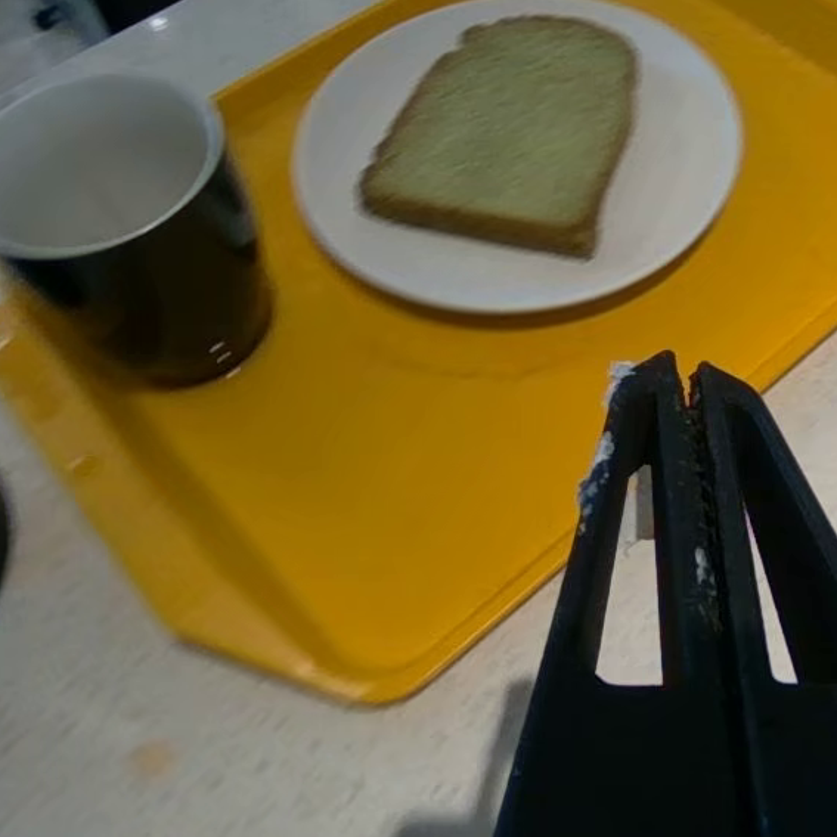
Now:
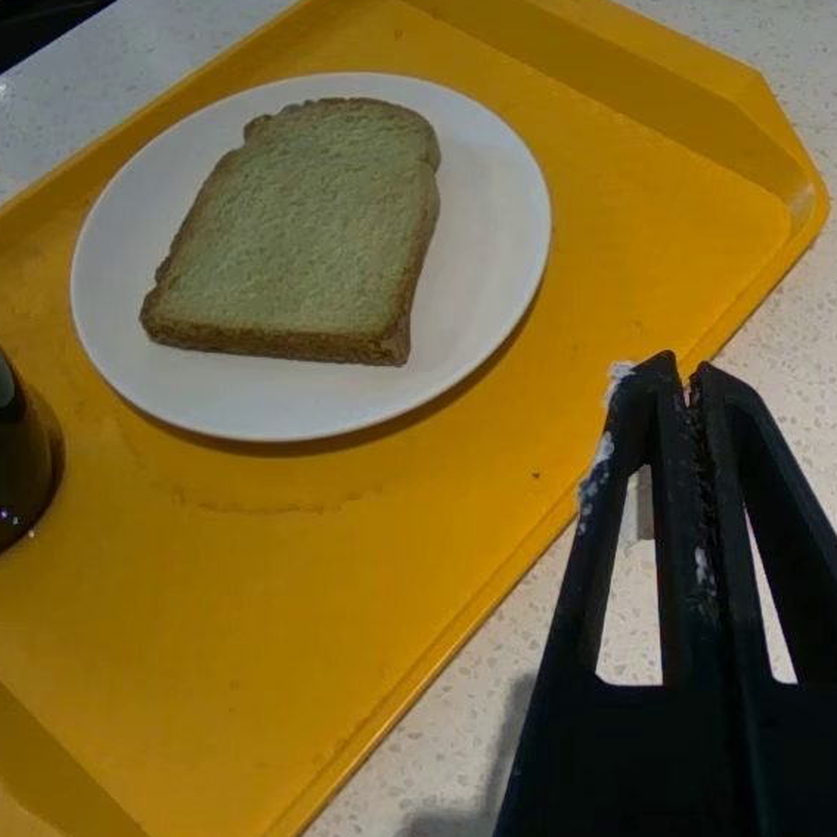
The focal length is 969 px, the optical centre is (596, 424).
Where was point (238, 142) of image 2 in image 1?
[455, 46]
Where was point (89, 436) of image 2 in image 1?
[300, 289]
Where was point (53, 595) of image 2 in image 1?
[258, 422]
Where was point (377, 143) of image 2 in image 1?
[582, 60]
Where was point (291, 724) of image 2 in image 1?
[461, 560]
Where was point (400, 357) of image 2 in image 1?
[589, 252]
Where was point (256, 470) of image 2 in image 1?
[445, 338]
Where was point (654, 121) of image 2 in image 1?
out of view
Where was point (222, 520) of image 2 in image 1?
[411, 377]
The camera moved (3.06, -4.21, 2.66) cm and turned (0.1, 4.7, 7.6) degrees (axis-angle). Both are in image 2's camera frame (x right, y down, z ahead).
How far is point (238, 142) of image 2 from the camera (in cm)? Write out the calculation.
In image 1: (455, 46)
Lens distortion: small
Without the rotation = (455, 46) rotated by (-0.1, -4.7, -7.6) degrees = (323, 69)
Shift in x = 323 - 238 = 85 px
Pixels from centre = 323 - 596 = -273 px
Depth = (focal length * move right - pixels from centre * move ahead) / shift = (969 * 3.06 - (-273) * 2.66) / 85 = (2965.14 - (-726.18)) / 85 = 3691.32 / 85 = 43.4 cm
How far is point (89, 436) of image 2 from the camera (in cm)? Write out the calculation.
In image 1: (300, 289)
Lens distortion: small
Without the rotation = (300, 289) rotated by (-0.1, -4.7, -7.6) degrees = (195, 334)
Shift in x = 195 - 89 = 106 px
Pixels from centre = 195 - 596 = -401 px
Depth = (focal length * move right - pixels from centre * move ahead) / shift = (969 * 3.06 - (-401) * 2.66) / 106 = (2965.14 - (-1066.66)) / 106 = 4031.8 / 106 = 38.0 cm
